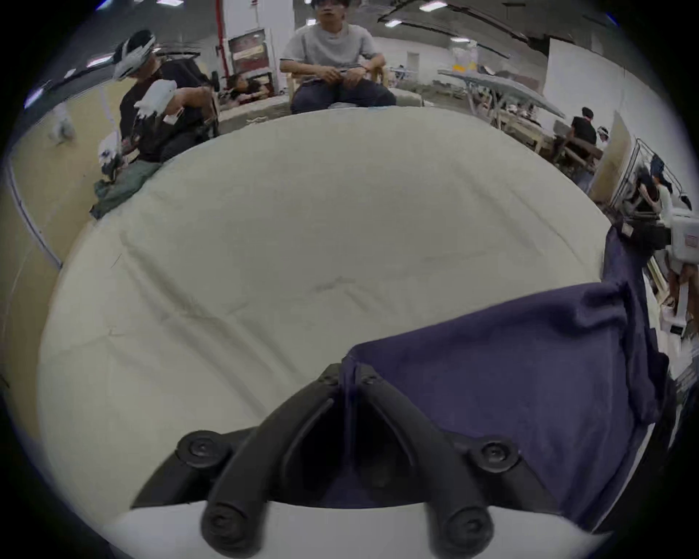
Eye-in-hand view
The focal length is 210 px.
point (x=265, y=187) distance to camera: 24.6 centimeters
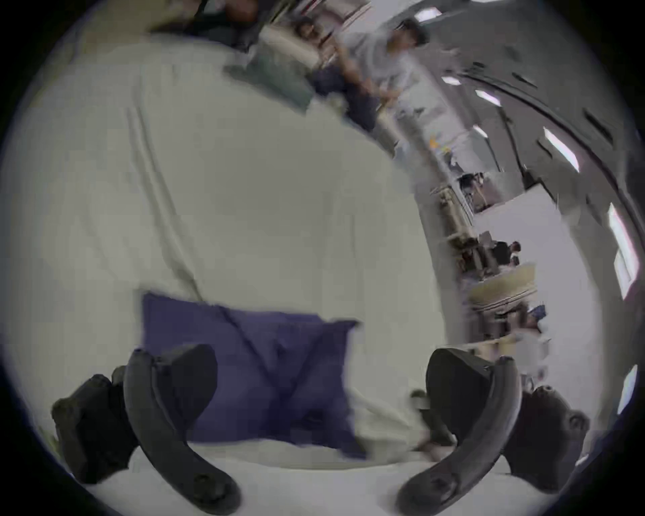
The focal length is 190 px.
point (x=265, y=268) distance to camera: 30.7 centimeters
